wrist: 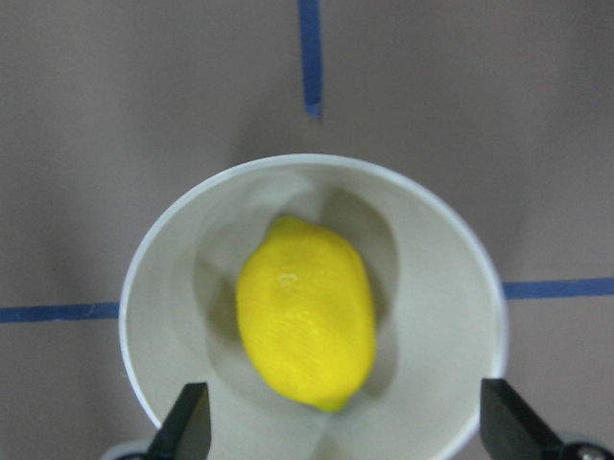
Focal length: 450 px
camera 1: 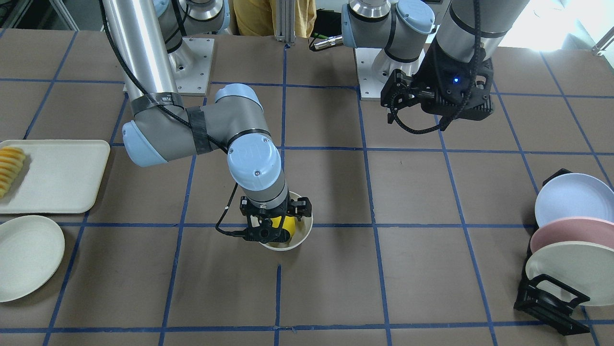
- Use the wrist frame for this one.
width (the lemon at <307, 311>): 65 mm
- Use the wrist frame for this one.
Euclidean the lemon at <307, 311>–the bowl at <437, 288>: 68 mm
